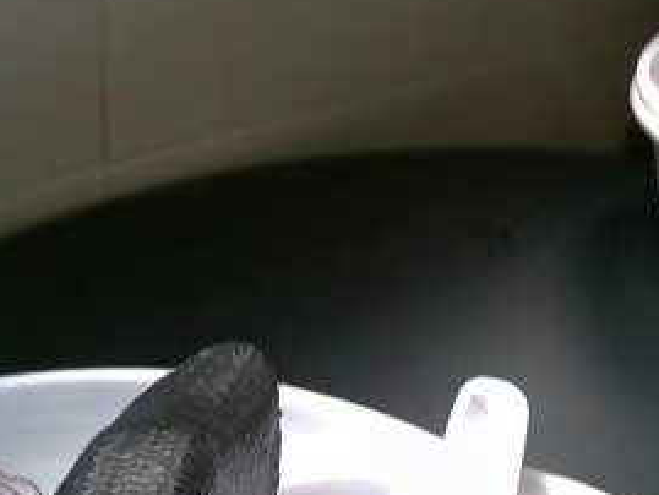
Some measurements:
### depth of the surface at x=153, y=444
75 millimetres.

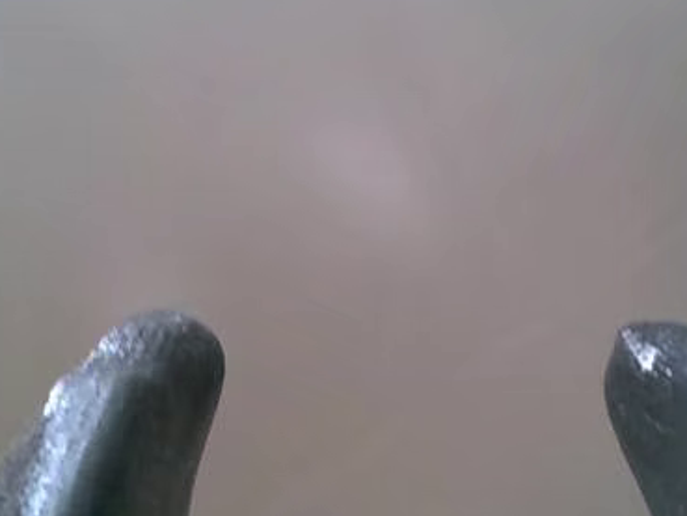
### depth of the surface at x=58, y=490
63 millimetres.

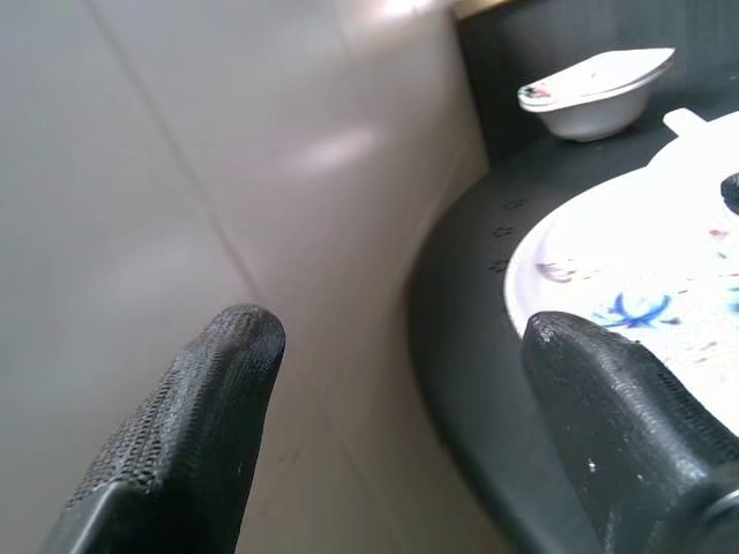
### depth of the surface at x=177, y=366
74 millimetres.

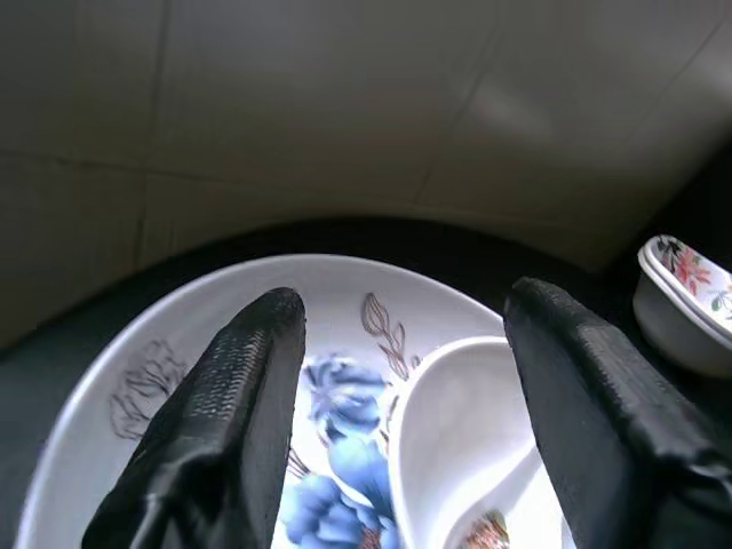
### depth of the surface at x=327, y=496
152 millimetres.

